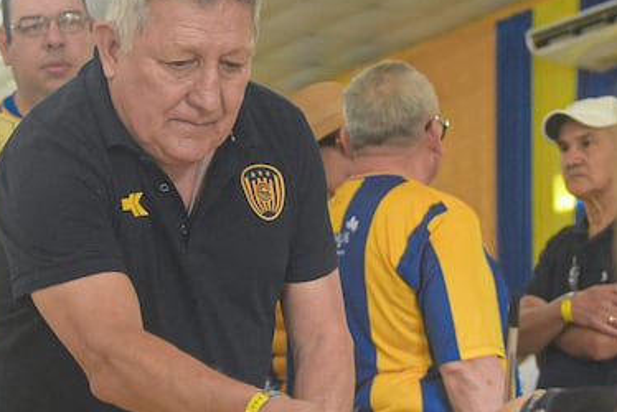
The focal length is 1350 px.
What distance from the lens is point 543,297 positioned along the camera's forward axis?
4040 mm

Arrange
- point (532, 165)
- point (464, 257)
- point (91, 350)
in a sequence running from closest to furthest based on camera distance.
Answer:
point (91, 350), point (464, 257), point (532, 165)

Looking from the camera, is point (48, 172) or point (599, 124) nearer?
point (48, 172)

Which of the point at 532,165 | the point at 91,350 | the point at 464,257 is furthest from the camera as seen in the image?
the point at 532,165

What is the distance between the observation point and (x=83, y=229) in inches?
78.9

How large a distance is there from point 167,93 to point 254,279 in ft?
1.12

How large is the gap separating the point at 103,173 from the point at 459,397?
1.27 m

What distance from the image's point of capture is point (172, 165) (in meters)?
2.18

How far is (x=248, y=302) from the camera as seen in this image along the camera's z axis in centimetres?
222

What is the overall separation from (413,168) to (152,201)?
1386 millimetres

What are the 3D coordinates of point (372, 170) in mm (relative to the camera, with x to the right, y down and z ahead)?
(159, -89, 3389)

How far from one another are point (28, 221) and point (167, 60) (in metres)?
0.32

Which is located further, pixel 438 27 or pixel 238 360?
pixel 438 27

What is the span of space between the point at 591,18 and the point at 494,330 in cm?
545

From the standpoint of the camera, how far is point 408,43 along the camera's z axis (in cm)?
1092

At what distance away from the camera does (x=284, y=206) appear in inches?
88.6

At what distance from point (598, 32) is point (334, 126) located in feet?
16.3

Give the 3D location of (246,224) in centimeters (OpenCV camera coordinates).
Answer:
(-10, 3, 220)

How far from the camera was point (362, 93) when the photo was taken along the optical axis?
342 centimetres

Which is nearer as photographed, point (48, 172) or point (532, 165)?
point (48, 172)

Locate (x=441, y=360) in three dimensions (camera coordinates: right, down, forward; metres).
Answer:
(0.30, 0.35, 3.06)

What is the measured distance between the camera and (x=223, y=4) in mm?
2077

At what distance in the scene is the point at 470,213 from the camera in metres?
3.12
